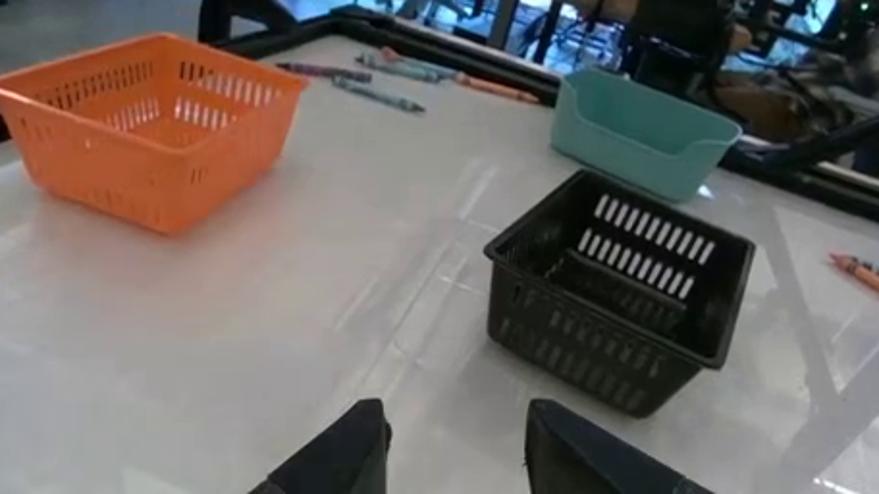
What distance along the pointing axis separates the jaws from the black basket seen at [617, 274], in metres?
around 0.29 m
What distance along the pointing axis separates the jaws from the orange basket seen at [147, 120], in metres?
around 0.34 m
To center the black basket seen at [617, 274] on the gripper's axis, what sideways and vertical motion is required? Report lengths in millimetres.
129 mm right / 52 mm down
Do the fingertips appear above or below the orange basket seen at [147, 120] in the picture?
below
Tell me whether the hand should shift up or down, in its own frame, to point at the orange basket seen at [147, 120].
up
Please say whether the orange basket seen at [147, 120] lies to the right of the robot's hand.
no
